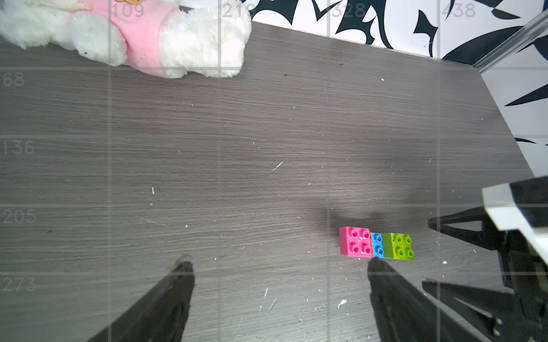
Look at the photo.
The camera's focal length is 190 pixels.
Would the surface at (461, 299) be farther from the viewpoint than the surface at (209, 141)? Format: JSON {"estimate": false}
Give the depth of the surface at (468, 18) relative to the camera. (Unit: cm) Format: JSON {"estimate_cm": 51.9}
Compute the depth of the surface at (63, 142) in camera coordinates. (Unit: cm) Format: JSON {"estimate_cm": 26.4}
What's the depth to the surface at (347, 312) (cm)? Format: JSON {"estimate_cm": 27.4}
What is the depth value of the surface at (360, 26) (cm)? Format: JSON {"estimate_cm": 51.5}
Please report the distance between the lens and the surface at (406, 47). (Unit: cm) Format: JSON {"estimate_cm": 57.7}
